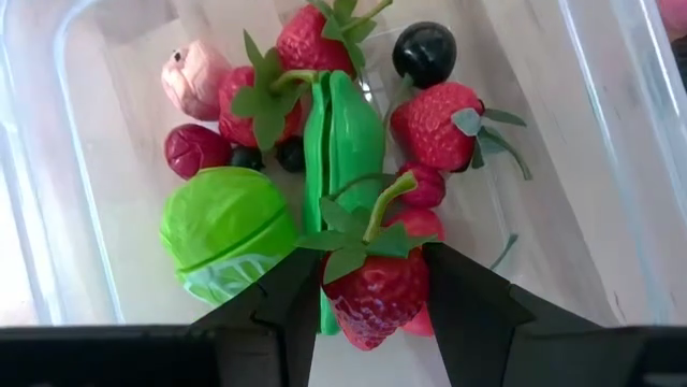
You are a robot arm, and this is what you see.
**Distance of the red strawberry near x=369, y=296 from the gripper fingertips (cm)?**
2.1 centimeters

